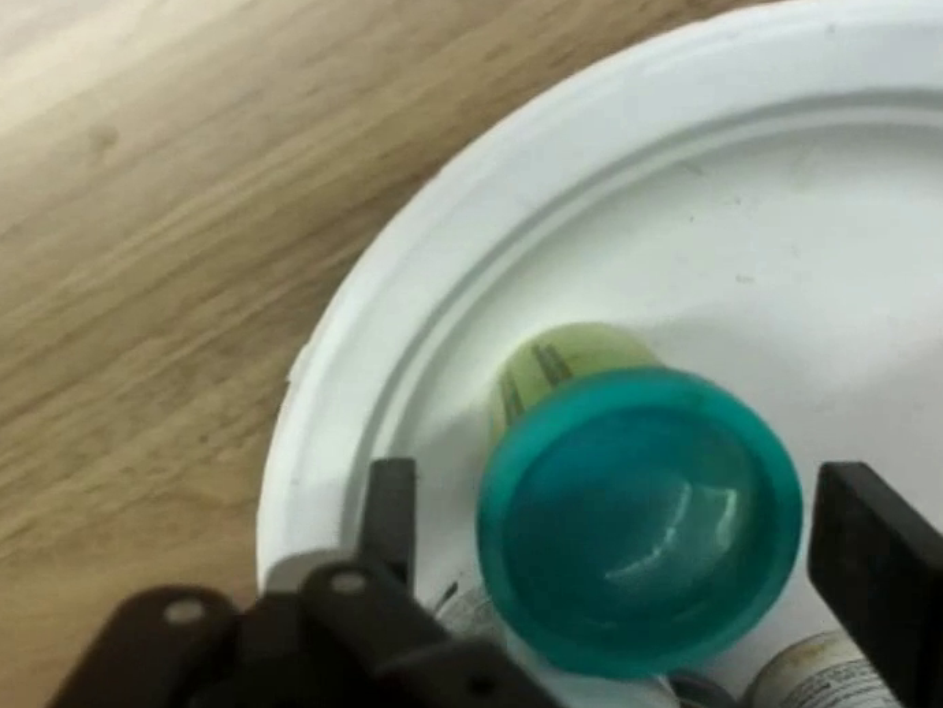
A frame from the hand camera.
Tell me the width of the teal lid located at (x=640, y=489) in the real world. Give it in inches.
Around 2.0 in across.

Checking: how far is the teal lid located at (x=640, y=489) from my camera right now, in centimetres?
It's roughly 15.7 cm from the lens.

